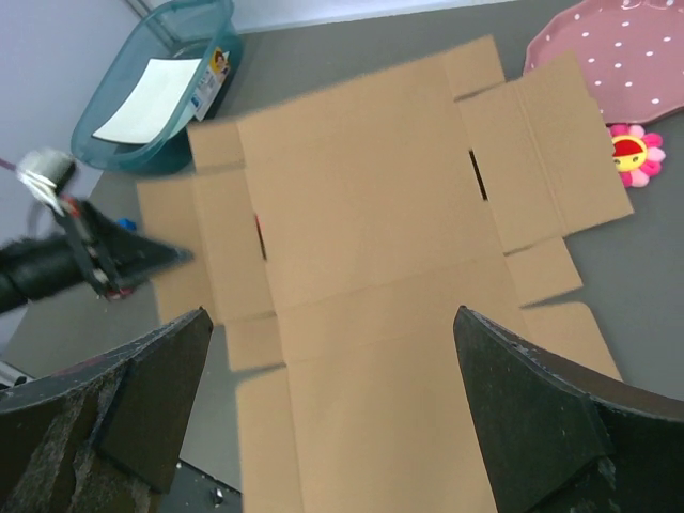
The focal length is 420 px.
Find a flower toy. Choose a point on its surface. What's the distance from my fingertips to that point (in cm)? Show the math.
Where the fingertips would meet: pixel (331, 317), depth: about 14.9 cm
Flower toy: pixel (637, 154), depth: about 41.2 cm
Forward = object depth - fingertip depth = 41.2 - 14.9 = 26.3 cm
Right of the fingertips: about 29.8 cm
Down from the fingertips: about -12.6 cm
Straight-line distance = sqrt(forward^2 + right^2 + down^2) = sqrt(26.3^2 + 29.8^2 + (-12.6)^2) = 41.7 cm
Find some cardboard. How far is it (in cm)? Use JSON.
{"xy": [364, 175], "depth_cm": 47.9}
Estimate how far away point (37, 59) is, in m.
0.724
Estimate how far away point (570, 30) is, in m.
0.507
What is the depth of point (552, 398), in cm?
8.3
